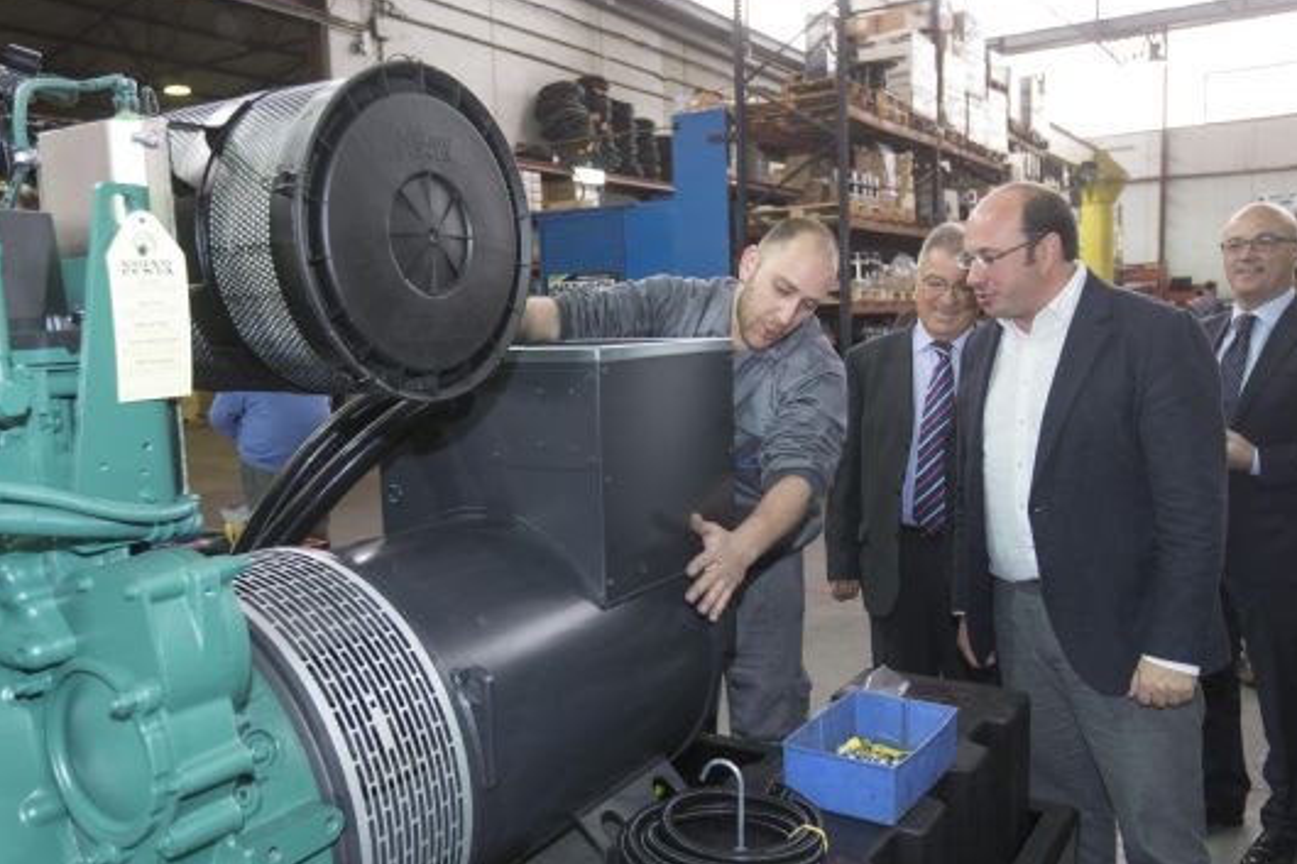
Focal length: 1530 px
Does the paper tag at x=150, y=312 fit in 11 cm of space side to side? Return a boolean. true
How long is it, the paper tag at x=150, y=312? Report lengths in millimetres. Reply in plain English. The length of the paper tag at x=150, y=312 is about 204 mm.
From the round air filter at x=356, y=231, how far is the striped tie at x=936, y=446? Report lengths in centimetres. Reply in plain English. The 3D distance between the round air filter at x=356, y=231 and the striped tie at x=936, y=446 comes to 216.6 cm.
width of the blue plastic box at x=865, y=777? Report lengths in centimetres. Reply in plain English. The breadth of the blue plastic box at x=865, y=777 is about 19.3 cm.
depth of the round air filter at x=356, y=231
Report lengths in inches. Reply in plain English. The round air filter at x=356, y=231 has a depth from the camera of 73.0 in.
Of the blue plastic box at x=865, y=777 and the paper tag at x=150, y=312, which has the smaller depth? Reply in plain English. In this photo, of the blue plastic box at x=865, y=777 and the paper tag at x=150, y=312, the one closer to the camera is the paper tag.
